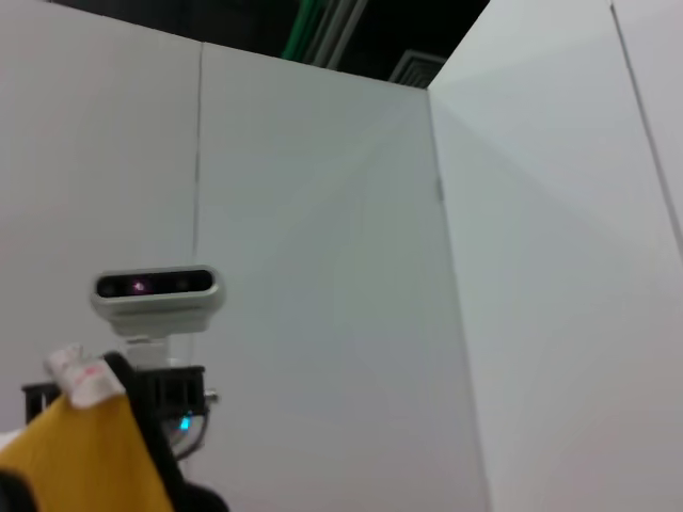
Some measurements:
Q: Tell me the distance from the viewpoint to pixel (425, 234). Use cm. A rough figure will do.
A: About 95 cm.
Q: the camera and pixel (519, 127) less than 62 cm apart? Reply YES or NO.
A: NO.
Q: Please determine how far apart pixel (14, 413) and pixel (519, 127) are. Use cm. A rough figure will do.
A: About 68 cm.
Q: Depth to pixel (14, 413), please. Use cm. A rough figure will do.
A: About 64 cm.
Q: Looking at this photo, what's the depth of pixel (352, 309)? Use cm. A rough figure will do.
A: About 84 cm.
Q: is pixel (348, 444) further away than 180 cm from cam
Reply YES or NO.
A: NO.
